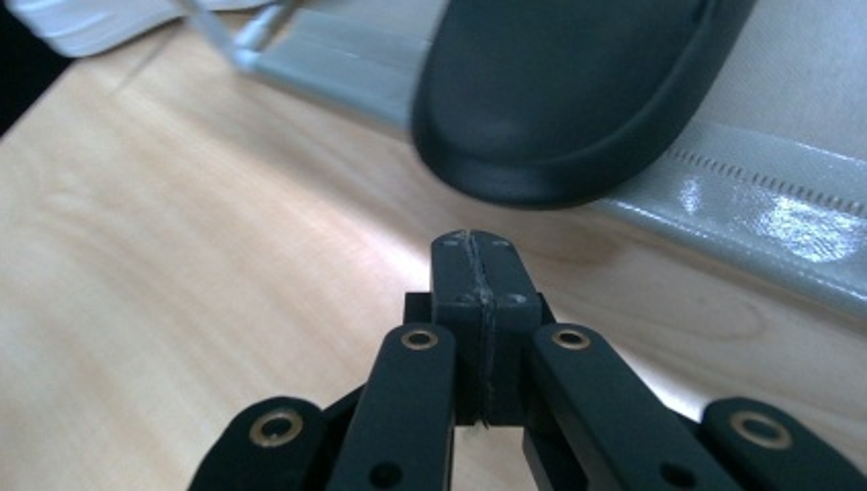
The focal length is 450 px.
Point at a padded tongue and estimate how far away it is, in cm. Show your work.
Pixel: (565, 84)
Edge pixels: (416, 103), (698, 103)
Size in pixels = 698 - 416 = 282 px
Actual size ~ 8.2 cm
Depth = focal length * actual size / size in pixels = 450 * 8.2 / 282 = 13.1 cm
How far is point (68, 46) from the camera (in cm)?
29.6
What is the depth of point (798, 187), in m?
0.127
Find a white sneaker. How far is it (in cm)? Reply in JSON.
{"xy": [82, 25], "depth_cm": 28.4}
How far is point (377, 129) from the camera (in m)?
0.194
